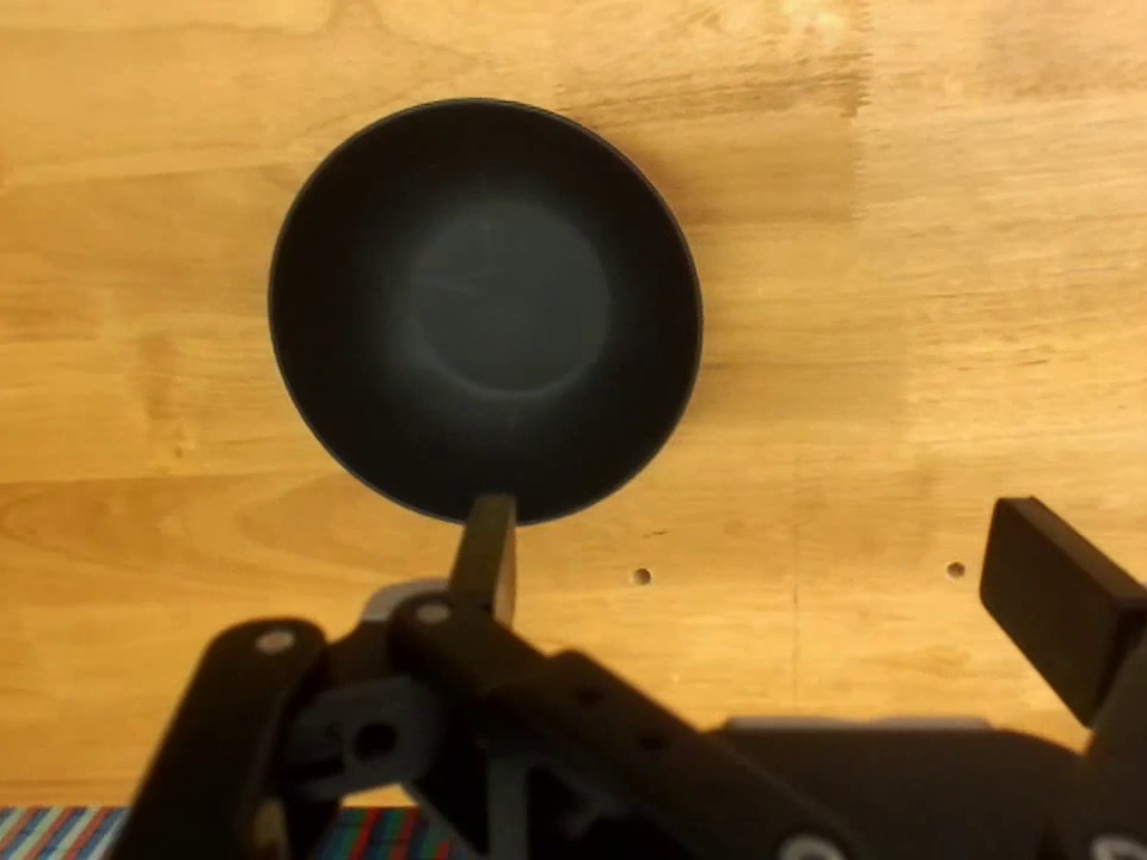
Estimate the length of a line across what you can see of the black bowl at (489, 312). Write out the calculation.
True span ≈ 17.8 cm
Edges: (269, 303), (701, 318)
Span in the image = √((701 - 269)² + (318 - 303)²) = 432 px
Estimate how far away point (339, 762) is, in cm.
11.2
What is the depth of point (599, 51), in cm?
38.3
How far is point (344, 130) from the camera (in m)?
0.403
